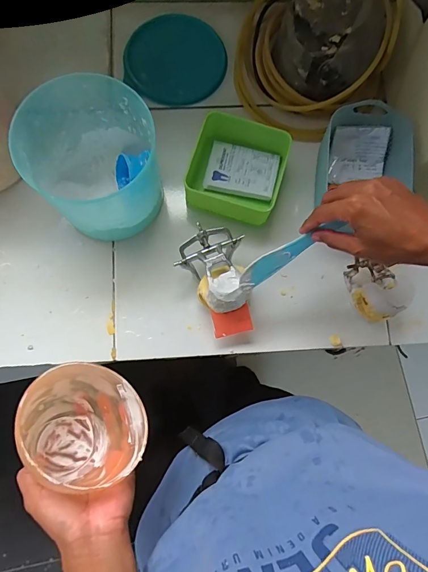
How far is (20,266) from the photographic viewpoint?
0.534m

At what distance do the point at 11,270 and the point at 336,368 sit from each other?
115.0cm

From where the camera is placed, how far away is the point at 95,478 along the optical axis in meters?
0.368

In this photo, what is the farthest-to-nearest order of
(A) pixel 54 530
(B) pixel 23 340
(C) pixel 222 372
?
(C) pixel 222 372 > (B) pixel 23 340 > (A) pixel 54 530

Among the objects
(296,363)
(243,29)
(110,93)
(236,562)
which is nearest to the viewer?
(236,562)

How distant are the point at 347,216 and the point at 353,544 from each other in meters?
0.265

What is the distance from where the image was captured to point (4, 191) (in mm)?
563

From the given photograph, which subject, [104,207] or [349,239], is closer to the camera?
[349,239]

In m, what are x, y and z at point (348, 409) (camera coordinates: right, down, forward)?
(0.489, 0.448, 1.325)

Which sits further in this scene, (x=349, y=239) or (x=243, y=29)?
(x=243, y=29)

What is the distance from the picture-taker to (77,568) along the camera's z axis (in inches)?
12.00

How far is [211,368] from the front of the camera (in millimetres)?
1211

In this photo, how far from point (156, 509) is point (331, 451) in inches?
10.28

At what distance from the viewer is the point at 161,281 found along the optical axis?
540 mm

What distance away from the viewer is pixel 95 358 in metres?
0.516

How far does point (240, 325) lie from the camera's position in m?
0.502

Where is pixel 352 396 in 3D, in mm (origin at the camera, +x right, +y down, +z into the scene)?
(503, 400, 1330)

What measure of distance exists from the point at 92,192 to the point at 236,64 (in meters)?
0.321

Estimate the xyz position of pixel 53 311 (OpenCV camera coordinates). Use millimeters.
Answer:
(-232, 37, 527)

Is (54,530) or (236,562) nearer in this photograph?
(236,562)

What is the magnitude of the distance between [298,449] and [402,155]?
427 mm

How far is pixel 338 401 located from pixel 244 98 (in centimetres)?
110.8

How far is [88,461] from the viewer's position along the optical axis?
0.389m
